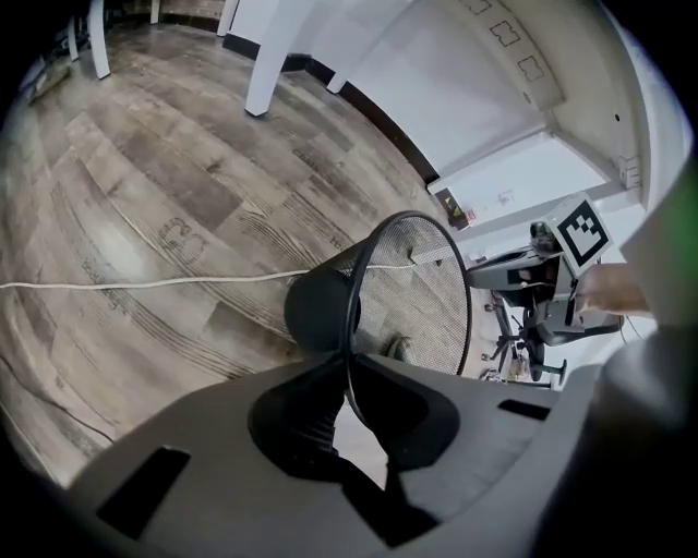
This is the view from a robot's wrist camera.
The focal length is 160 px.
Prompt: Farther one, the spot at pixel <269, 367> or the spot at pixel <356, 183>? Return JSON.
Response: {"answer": "spot at pixel <356, 183>"}

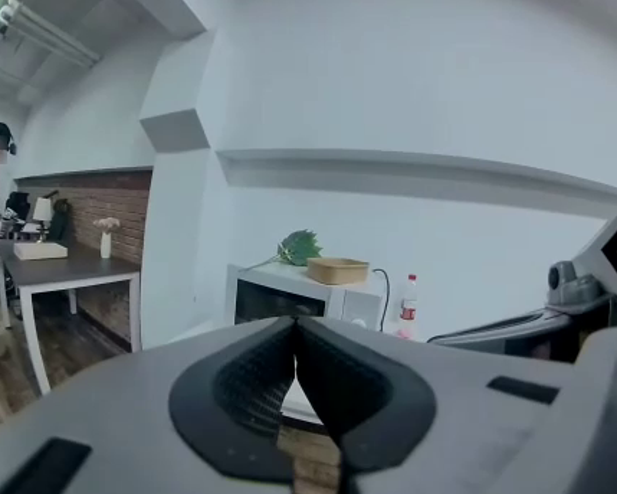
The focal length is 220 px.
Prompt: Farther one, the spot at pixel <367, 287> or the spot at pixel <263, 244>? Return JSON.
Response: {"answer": "spot at pixel <263, 244>"}

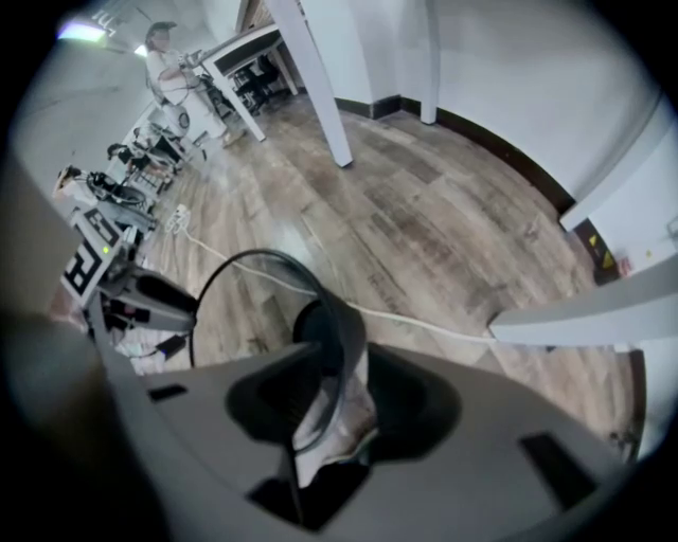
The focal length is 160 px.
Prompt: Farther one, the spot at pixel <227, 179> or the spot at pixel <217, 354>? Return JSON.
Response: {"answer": "spot at pixel <227, 179>"}

